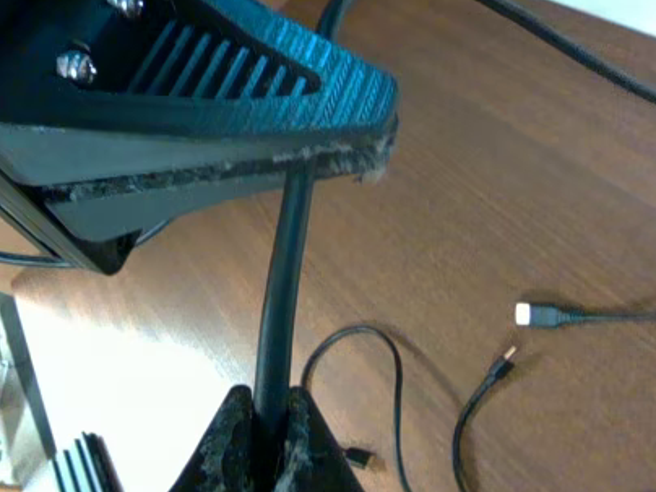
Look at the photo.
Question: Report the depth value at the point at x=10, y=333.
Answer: 212.6 centimeters

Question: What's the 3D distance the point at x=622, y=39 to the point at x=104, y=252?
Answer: 59.8 centimeters

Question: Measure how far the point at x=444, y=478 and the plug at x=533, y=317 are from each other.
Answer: 15.8 centimeters

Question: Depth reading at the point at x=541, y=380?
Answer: 46.4 centimeters

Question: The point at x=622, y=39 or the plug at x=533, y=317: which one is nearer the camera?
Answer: The plug at x=533, y=317

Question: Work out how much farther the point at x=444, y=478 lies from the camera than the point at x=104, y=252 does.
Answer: 31.8 centimeters

